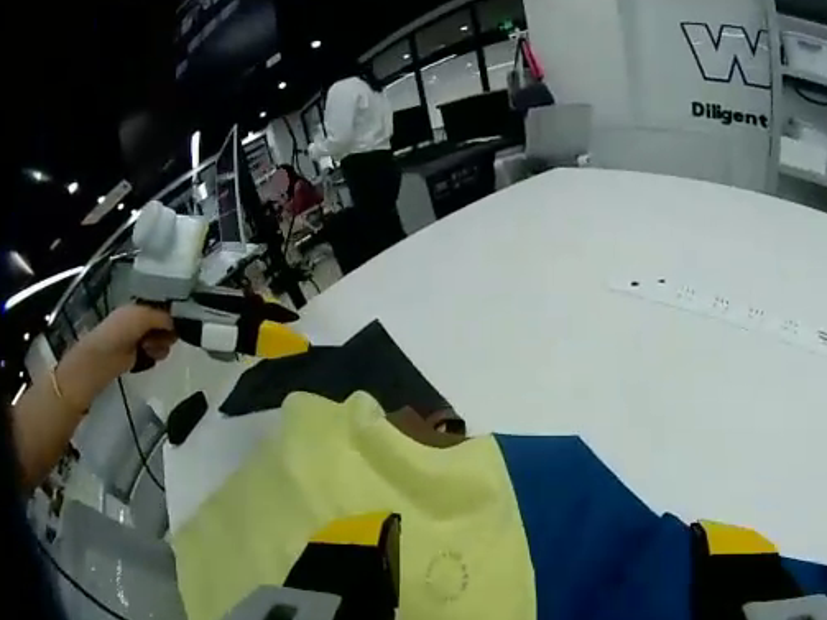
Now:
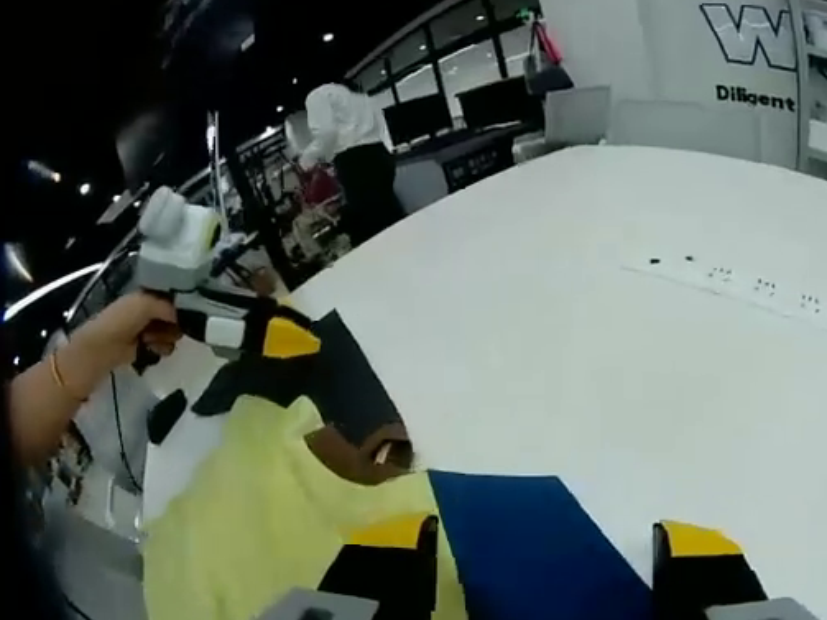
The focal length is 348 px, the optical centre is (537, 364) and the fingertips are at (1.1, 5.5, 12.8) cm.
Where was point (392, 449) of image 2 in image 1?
[448, 427]
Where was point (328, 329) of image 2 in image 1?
[371, 337]
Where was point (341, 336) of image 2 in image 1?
[385, 342]
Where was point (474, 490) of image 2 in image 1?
[530, 449]
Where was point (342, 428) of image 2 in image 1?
[414, 408]
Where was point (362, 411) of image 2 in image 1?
[416, 399]
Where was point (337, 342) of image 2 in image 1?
[381, 347]
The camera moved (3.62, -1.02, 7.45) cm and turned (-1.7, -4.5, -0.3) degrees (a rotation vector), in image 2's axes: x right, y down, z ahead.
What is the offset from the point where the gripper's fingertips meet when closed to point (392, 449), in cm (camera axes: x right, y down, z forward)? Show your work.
Same point in image 1: (448, 427)
Lens distortion: too large to triangulate
Depth by eye ≈ 18.2 cm
Right of the camera ≈ -8.3 cm
Down from the camera ≈ 4.9 cm
From the fingertips = (right, down, depth) − fingertips = (-8.3, 4.9, 18.2) − (1.1, 5.5, 12.8) = (-9.4, -0.6, 5.4) cm
Is that point where the fingertips would close? no
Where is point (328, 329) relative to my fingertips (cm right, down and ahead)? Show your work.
Same point in image 1: (371, 337)
Lens distortion: too large to triangulate
Depth by eye ≈ 27.7 cm
Right of the camera ≈ -19.2 cm
Down from the camera ≈ -3.2 cm
From the fingertips = (right, down, depth) − fingertips = (-19.2, -3.2, 27.7) − (1.1, 5.5, 12.8) = (-20.3, -8.7, 14.9) cm
Is that point where the fingertips would close? no
